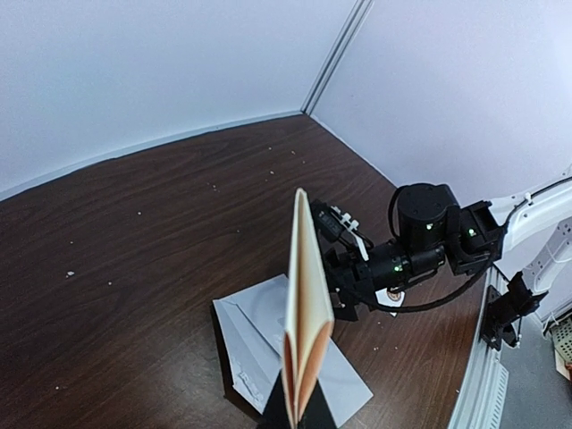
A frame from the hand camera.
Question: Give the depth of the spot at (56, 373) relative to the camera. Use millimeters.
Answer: 223 mm

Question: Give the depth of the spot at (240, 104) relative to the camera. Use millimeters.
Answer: 669 mm

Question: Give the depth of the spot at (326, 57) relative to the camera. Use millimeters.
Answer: 782 mm

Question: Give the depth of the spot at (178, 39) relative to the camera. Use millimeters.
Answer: 415 mm

